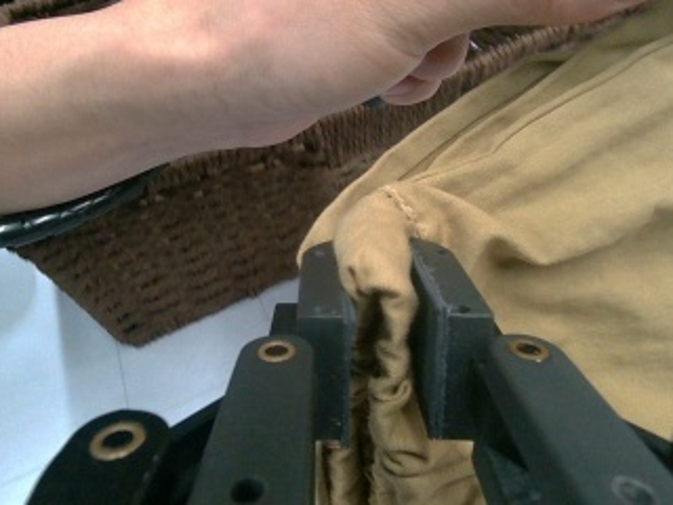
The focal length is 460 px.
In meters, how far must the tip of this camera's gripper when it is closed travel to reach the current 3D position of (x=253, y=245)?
0.160

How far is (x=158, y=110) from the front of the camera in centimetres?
15.1

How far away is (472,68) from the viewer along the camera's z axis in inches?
9.11

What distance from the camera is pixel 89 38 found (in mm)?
146

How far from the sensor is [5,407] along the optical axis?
0.266m

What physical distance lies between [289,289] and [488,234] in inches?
7.63

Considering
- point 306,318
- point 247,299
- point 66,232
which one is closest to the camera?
point 306,318

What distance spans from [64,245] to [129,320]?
0.232 ft

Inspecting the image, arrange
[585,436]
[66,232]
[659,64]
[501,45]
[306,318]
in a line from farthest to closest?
[501,45]
[66,232]
[659,64]
[306,318]
[585,436]

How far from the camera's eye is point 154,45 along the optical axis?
0.460ft

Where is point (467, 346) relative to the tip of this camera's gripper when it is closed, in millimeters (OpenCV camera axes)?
(14, 9, -38)

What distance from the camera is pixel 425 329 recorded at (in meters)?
0.081

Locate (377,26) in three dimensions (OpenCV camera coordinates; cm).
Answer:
(1.1, -6.0, 12.1)

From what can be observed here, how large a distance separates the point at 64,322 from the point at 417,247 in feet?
0.941

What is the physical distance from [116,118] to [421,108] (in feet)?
0.482

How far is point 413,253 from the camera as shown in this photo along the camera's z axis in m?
0.096

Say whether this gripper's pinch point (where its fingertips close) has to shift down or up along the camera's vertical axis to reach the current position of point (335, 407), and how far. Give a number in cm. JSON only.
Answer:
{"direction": "down", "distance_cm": 1.9}

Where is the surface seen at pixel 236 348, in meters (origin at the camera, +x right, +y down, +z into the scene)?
(-0.060, 0.058, 0.275)

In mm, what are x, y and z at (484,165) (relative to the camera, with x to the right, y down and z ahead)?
(39, -23, 119)

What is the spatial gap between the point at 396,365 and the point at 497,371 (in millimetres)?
24

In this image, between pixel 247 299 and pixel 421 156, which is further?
pixel 247 299

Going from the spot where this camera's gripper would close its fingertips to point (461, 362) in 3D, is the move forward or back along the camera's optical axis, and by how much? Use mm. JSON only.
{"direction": "back", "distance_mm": 38}

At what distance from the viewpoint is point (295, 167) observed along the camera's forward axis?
0.231 m

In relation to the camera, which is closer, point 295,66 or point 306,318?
point 306,318

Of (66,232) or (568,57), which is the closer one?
(568,57)

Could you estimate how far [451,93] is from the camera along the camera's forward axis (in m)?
0.238

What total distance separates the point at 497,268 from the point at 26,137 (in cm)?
16.6
